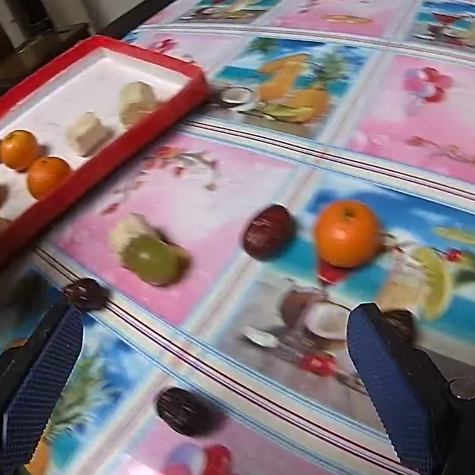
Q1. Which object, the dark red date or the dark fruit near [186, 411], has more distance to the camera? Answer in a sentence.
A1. The dark red date sits farther back.

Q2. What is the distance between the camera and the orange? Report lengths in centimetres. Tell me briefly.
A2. About 18.3 centimetres from the camera.

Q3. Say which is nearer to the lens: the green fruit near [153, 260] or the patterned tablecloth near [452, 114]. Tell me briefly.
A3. Going with the green fruit.

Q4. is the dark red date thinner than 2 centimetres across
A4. no

